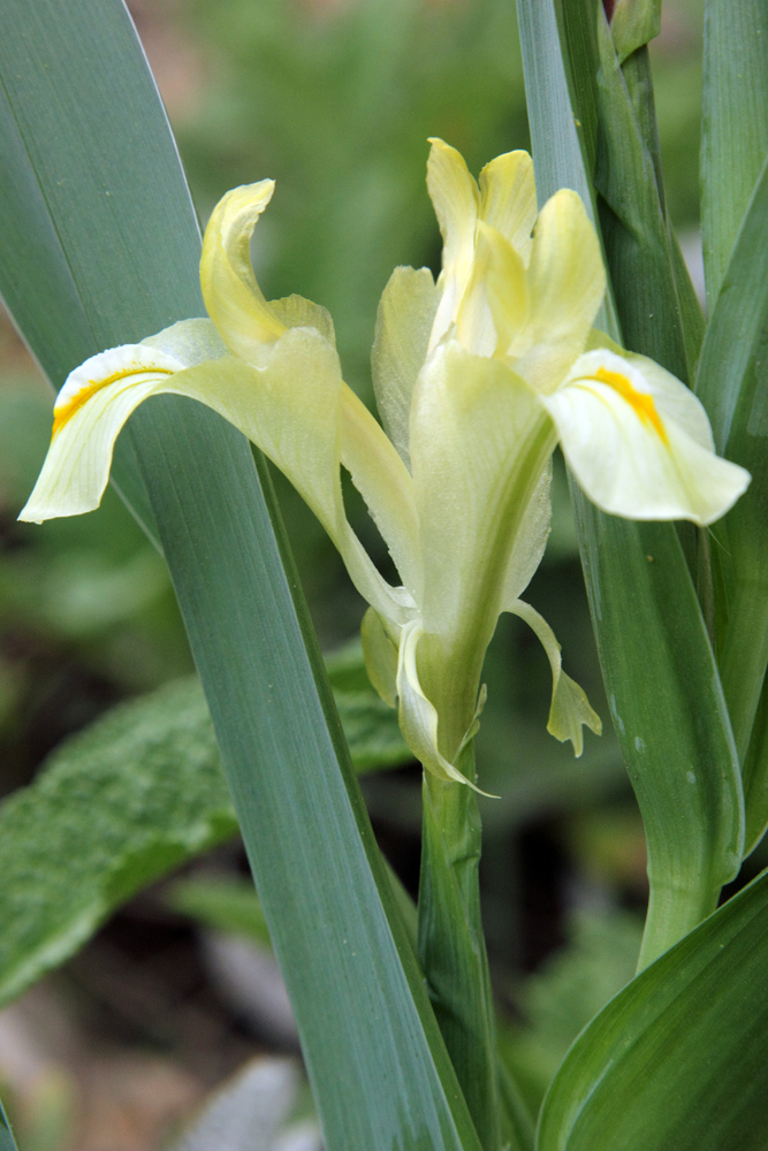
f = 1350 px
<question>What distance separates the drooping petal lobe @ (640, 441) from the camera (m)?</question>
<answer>0.11 m</answer>
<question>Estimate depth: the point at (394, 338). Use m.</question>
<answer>0.15 m</answer>
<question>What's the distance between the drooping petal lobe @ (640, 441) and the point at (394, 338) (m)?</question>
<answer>0.04 m</answer>
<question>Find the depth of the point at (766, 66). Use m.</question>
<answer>0.14 m</answer>
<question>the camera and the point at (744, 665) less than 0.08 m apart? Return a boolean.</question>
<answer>false</answer>
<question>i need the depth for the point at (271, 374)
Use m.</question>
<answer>0.13 m</answer>
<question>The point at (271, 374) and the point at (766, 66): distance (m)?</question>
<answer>0.06 m</answer>
